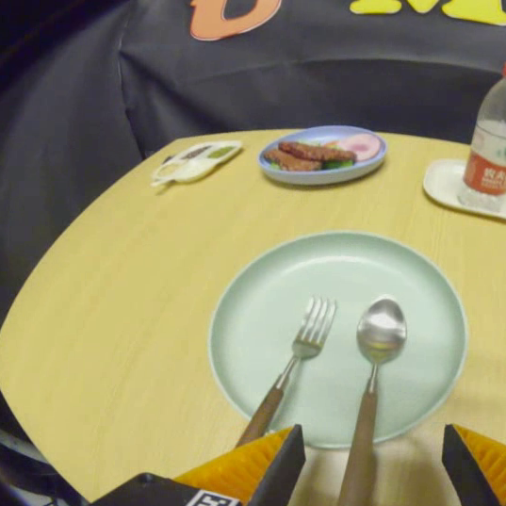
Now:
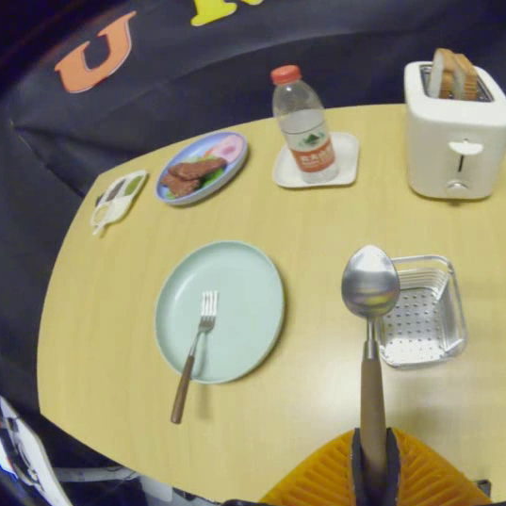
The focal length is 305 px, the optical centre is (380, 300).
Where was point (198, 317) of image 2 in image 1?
[295, 331]
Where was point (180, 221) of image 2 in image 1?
[281, 202]
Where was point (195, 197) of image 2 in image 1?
[311, 180]
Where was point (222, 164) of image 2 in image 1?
[353, 157]
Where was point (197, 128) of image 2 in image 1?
[309, 123]
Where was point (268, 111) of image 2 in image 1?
[396, 131]
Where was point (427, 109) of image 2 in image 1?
out of view
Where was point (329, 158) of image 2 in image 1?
out of view
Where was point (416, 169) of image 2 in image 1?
out of view
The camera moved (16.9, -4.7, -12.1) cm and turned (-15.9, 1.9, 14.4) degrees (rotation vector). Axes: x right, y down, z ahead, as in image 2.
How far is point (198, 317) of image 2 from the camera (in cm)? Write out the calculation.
Match in image 1: (295, 331)
Lens distortion: too large to triangulate
Estimated depth: about 36.1 cm
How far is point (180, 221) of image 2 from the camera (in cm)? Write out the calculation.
Match in image 1: (281, 202)
Lens distortion: too large to triangulate
Estimated depth: about 43.5 cm
